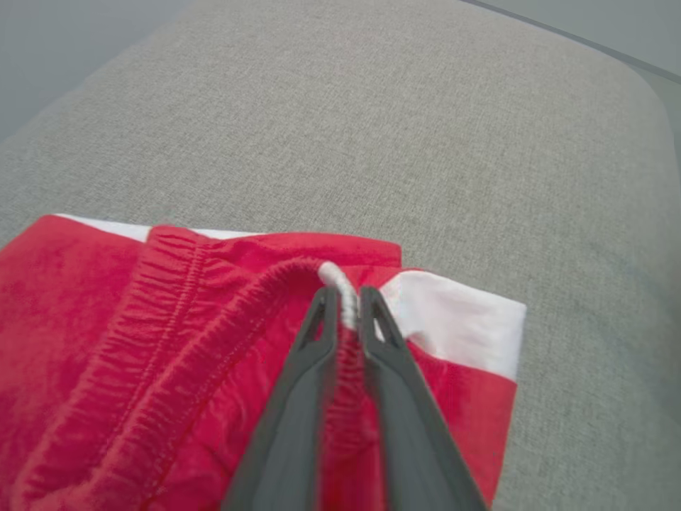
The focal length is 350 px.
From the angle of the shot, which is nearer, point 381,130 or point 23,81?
point 381,130

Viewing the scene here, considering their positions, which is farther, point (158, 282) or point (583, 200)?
point (583, 200)

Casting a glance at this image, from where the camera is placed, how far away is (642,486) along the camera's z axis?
146mm

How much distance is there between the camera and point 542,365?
165 mm

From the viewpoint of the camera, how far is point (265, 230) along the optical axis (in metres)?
0.195

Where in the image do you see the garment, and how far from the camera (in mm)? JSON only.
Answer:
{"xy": [80, 341], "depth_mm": 133}

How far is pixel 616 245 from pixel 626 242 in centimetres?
1.0

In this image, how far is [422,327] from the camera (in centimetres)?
12.8

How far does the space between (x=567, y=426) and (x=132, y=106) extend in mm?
334

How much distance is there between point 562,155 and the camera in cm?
24.3

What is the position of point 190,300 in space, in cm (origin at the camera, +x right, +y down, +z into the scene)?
(-5.9, 1.8, 14.0)

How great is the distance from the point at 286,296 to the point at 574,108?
28.7cm

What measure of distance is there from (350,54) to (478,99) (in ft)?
0.359

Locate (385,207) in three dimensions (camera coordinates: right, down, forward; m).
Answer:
(0.027, -0.028, 0.205)

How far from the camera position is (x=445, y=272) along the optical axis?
7.27 inches

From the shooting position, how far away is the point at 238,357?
129 mm

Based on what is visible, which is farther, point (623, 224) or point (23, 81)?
point (23, 81)

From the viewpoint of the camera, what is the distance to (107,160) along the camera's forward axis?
0.226m
